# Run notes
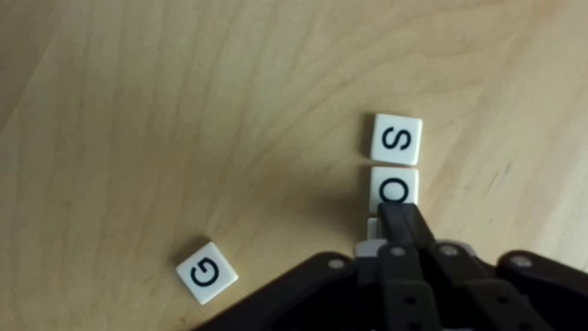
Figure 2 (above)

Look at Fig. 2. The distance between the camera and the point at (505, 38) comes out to 0.17 m.
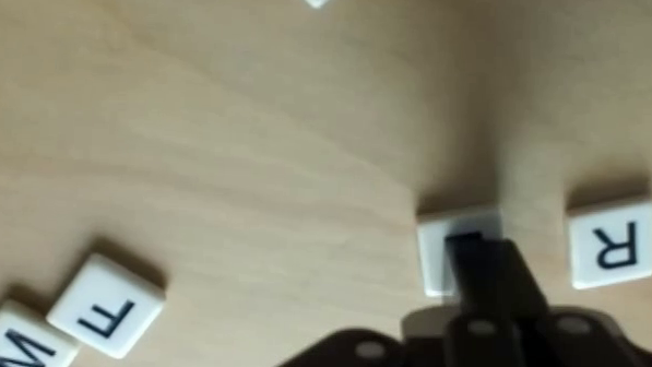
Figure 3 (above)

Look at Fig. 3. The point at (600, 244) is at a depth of 0.17 m.
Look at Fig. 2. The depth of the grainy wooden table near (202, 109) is 0.18 m.
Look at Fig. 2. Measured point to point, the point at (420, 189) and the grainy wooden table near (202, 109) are 0.09 m apart.
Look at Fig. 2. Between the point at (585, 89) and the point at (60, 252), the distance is 0.22 m.
